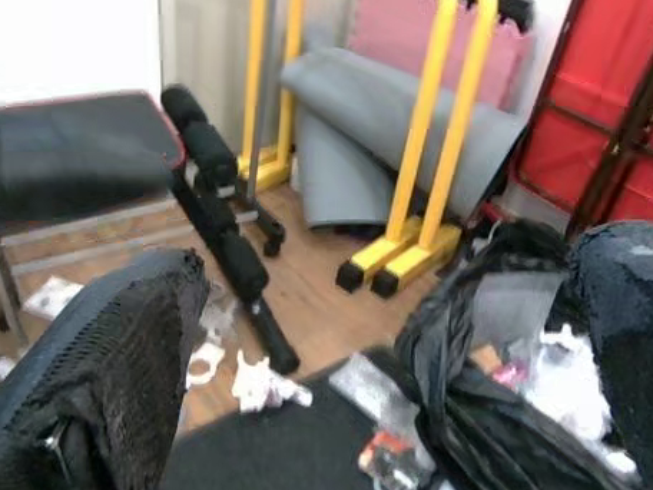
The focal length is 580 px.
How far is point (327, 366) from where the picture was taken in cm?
116.3

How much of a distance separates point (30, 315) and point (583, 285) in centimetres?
124.9

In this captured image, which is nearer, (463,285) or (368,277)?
(463,285)

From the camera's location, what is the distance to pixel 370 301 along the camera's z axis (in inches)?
52.01

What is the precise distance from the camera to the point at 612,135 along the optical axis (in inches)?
46.02

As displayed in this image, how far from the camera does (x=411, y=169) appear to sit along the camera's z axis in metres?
1.289

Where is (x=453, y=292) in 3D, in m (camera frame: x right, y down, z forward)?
(0.216, 0.081, 0.996)

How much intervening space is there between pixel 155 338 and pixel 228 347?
1.120 m

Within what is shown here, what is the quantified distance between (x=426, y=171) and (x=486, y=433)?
620mm

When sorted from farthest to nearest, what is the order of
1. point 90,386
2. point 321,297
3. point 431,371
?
1. point 321,297
2. point 431,371
3. point 90,386

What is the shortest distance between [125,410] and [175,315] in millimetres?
18

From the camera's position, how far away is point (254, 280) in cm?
102.0

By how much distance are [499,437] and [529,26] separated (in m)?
0.912

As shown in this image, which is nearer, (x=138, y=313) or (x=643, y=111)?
(x=138, y=313)

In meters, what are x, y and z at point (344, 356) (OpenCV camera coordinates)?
(0.036, 0.223, 1.191)

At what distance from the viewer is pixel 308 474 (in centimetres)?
98.6

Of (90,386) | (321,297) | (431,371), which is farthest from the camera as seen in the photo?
(321,297)

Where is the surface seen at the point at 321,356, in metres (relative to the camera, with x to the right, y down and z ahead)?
(-0.010, 0.222, 1.184)

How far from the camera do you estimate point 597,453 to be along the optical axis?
2.781 feet

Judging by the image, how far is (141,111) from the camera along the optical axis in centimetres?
94.7

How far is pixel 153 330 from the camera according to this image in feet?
0.261

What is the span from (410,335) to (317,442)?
0.846 feet

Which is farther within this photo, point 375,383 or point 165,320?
point 375,383
